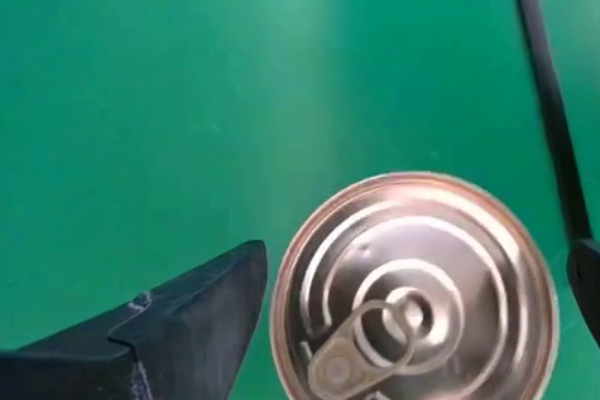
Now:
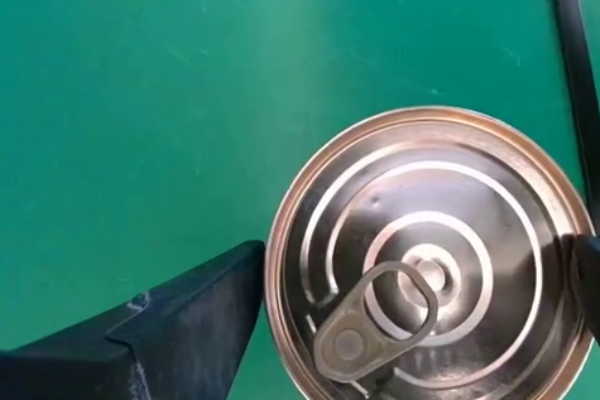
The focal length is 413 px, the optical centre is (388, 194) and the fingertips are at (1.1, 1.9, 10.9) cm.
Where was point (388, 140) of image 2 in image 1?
[377, 199]
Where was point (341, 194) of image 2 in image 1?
[336, 244]
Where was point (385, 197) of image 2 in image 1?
[374, 246]
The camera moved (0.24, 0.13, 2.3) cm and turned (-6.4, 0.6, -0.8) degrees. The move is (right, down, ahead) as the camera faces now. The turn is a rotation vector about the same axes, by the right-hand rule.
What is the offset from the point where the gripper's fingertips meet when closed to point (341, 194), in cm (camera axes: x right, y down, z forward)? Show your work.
In image 1: (336, 244)
Lens distortion: small
Without the rotation = (336, 244) rotated by (6.4, -0.6, 0.8) degrees = (332, 197)
Shift in x = 332 − 341 = -9 px, too small to triangulate
Depth ≈ 10.8 cm
Right of the camera = (x − centre x) × depth / focal length = (341 − 388) × 10.8 / 413 = -1.2 cm
Down from the camera = (y − centre y) × depth / focal length = (194 − 194) × 10.8 / 413 = 0.0 cm
From the fingertips = (right, down, depth) − fingertips = (-1.2, 0.0, 10.8) − (1.1, 1.9, 10.9) = (-2.3, -1.9, -0.1) cm
Would the fingertips close on that exact spot? maybe
